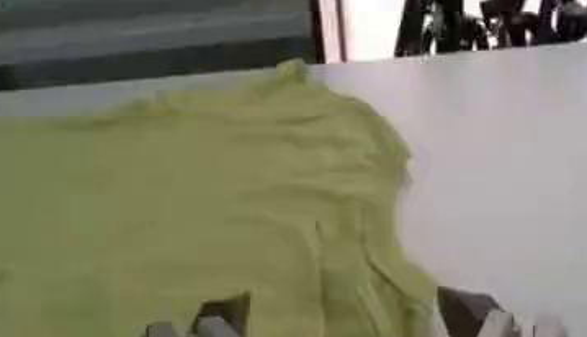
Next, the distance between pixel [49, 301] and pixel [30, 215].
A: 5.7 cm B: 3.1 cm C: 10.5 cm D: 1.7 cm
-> C
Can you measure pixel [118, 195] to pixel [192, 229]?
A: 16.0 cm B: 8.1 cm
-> B
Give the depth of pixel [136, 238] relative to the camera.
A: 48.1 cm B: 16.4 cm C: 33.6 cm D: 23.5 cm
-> C
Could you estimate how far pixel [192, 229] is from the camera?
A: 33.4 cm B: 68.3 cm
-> A
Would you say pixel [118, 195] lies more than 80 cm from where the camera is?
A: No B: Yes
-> A
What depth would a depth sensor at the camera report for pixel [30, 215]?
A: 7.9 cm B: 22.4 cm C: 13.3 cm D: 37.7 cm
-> D
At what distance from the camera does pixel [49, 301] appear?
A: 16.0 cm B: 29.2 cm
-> B
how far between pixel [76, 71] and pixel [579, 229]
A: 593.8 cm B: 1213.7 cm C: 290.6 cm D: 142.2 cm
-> D
